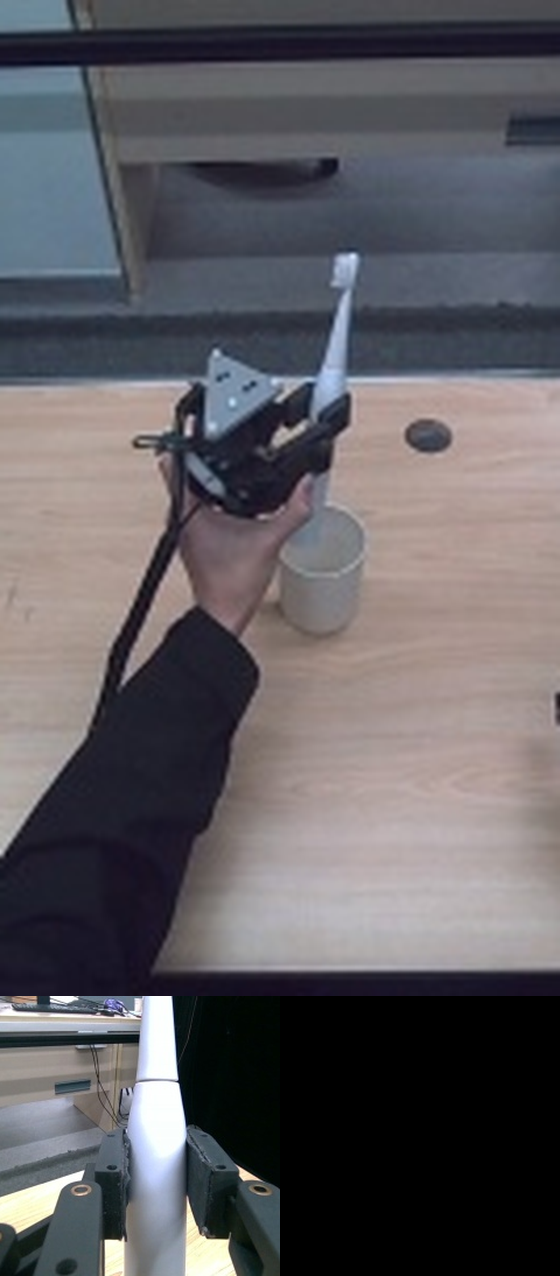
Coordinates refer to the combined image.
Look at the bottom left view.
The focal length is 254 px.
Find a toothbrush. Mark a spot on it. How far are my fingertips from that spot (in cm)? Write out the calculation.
Where the fingertips would meet: pixel (151, 1150), depth: about 11.2 cm
Toothbrush: pixel (158, 1171), depth: about 9.3 cm
Forward = object depth - fingertip depth = 9.3 - 11.2 = -1.9 cm
Right of the fingertips: about 0.1 cm
Down from the fingertips: about 0.7 cm
Distance = sqrt(forward^2 + right^2 + down^2) = sqrt((-1.9)^2 + 0.1^2 + 0.7^2) = 2.0 cm
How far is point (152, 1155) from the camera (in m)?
0.094
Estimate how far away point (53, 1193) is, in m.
0.380
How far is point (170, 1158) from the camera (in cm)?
9.4
